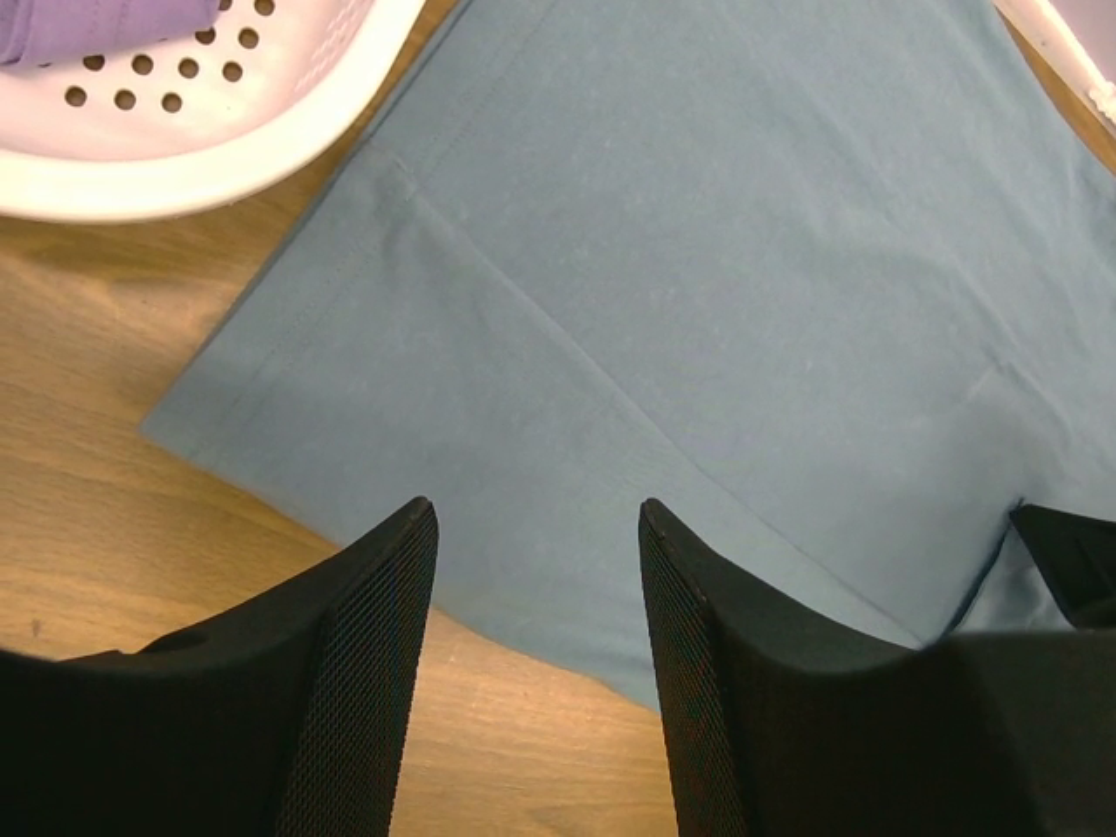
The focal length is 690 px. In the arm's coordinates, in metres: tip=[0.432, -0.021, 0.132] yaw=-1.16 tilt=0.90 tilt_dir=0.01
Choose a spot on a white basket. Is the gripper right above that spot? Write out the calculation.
White basket: pixel (180, 126)
Going straight down, the gripper lands at: (411, 459)
Gap right in the image ≈ -0.071 m
Gap up in the image ≈ 0.108 m
Image right, in the arm's axes = (cos(yaw), sin(yaw)) = (cos(-1.16), sin(-1.16)) = (0.399, -0.917)
Image up, in the arm's axes = (-sin(yaw), cos(yaw)) = (0.917, 0.399)
Move = gap right × image right + gap up × image up = -0.071 × (0.399, -0.917) + 0.108 × (0.917, 0.399) = (0.071, 0.108) m
New position = tip + move = (0.432, -0.021) + (0.071, 0.108) = (0.503, 0.087) m
Distance to move = √(0.071² + 0.108²) = 0.129 m
Lined up (within 0.02 m)? 0.129 ≥ 0.02, so no
